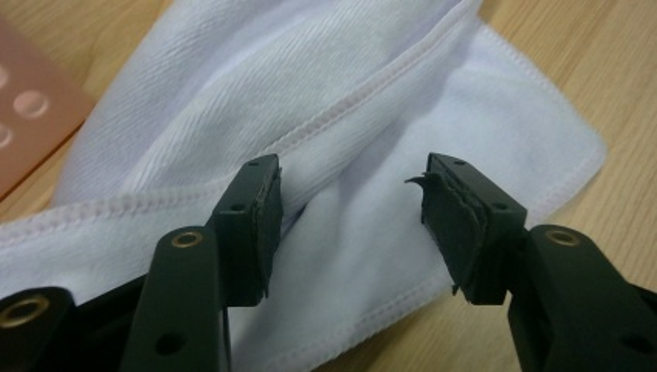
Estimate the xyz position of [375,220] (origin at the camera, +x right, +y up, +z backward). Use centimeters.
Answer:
(1.4, -1.0, -10.1)

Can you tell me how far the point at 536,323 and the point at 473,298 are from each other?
0.050 feet

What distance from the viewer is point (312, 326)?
90mm

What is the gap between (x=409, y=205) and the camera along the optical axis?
103 mm

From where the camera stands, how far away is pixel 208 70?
0.370ft

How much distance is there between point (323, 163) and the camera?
0.102m

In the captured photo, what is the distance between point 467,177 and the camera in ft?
0.274

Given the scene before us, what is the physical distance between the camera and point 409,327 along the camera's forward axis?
0.344 feet

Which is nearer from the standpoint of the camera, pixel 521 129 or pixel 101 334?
pixel 101 334

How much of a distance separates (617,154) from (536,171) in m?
0.044

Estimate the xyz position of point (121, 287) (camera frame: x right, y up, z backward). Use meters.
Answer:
(-0.040, -0.020, -0.065)

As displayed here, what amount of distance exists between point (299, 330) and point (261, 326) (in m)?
0.010

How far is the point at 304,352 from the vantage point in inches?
3.42

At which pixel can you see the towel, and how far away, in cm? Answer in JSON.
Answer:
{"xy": [372, 117], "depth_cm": 10.7}

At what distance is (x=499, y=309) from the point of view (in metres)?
0.107

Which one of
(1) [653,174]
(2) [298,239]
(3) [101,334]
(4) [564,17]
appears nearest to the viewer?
(3) [101,334]

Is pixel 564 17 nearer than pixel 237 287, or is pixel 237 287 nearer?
pixel 237 287

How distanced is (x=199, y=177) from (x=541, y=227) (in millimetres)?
93
